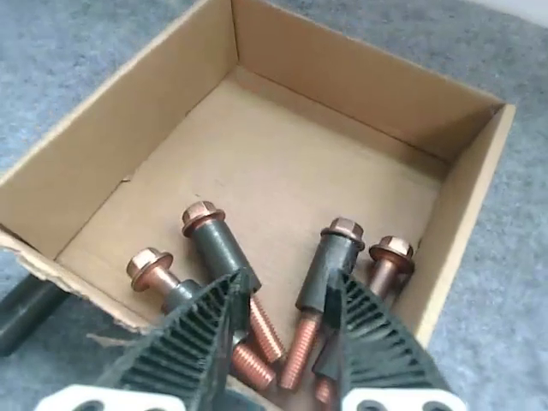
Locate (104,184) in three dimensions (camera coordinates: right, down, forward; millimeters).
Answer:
(-84, -10, 182)

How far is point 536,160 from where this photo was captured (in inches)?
8.52

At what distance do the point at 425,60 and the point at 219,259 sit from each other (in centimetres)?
18.9

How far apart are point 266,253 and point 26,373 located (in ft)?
0.36

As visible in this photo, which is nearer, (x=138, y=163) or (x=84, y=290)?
(x=84, y=290)

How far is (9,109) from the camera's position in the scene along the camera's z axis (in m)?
0.22

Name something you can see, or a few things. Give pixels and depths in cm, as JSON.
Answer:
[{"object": "box floor", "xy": [282, 145], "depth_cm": 21.1}]

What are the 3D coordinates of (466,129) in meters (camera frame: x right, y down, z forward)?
(0.087, -0.036, 0.186)

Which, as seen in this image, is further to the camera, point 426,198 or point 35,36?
point 35,36

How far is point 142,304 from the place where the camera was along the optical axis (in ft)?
0.55

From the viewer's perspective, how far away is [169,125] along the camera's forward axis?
206 millimetres

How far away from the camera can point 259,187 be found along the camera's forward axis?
0.650 ft

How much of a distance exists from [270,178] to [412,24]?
160 mm

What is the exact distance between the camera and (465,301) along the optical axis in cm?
17.6

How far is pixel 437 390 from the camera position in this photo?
0.263 ft

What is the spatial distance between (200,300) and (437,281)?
0.08 m

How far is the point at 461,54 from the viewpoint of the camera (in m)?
0.26

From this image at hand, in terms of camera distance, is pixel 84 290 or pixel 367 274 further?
pixel 367 274
